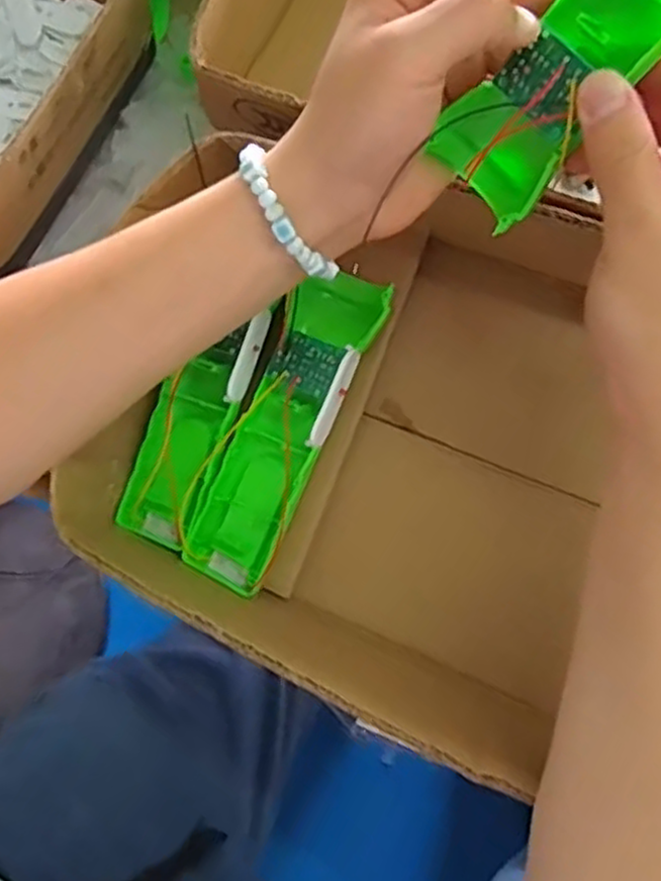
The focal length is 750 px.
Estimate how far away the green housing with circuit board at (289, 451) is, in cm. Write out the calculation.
Endpoints: (351, 274), (206, 577)
Physical size ≈ 16.2 cm
Size in the image = √((351 - 206)² + (577 - 274)²) = 336 px
Distance from the camera = focal length × physical size / size in the image = 750 × 16.2 / 336 = 36.2 cm
